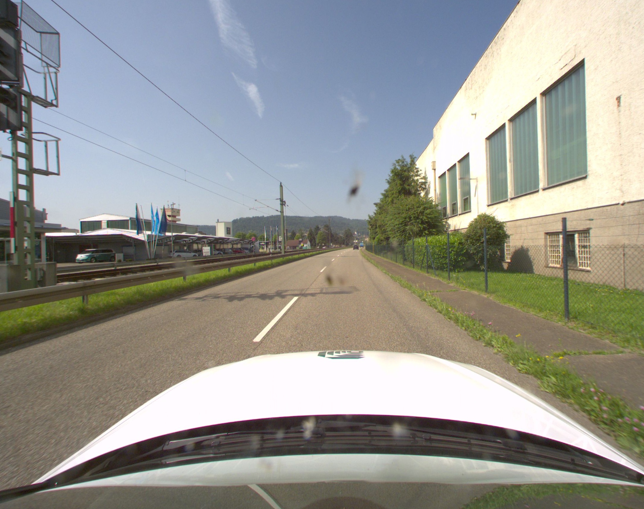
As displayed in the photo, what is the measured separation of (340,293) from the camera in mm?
8878

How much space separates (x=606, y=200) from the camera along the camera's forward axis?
8.16m

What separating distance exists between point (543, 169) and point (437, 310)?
9295 mm

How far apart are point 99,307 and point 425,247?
39.2ft

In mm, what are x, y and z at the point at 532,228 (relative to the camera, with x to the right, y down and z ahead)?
(9361, -1144, 11855)

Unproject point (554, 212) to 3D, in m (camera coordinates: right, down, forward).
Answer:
(9.18, -1.62, 10.43)

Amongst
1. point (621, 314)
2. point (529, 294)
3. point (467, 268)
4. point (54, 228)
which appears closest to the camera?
point (621, 314)

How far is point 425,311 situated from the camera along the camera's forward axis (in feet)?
20.9

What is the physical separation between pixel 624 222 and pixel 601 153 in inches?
91.6

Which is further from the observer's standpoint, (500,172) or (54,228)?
(54,228)

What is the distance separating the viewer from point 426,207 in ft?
64.3

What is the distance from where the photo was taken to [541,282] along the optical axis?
327 inches

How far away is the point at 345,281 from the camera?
11729 mm

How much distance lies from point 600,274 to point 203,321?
1172cm

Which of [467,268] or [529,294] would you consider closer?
[529,294]

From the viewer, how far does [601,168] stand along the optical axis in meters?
8.26

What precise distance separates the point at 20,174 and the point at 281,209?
29513 mm

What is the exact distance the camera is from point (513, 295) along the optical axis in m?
6.62

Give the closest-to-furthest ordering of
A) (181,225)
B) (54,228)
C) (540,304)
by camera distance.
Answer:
(540,304)
(54,228)
(181,225)

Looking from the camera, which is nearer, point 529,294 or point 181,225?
point 529,294

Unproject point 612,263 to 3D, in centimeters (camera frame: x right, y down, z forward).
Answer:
(892, 29, 807)

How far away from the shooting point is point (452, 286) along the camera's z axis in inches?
353

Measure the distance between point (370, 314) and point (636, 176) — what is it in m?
8.49
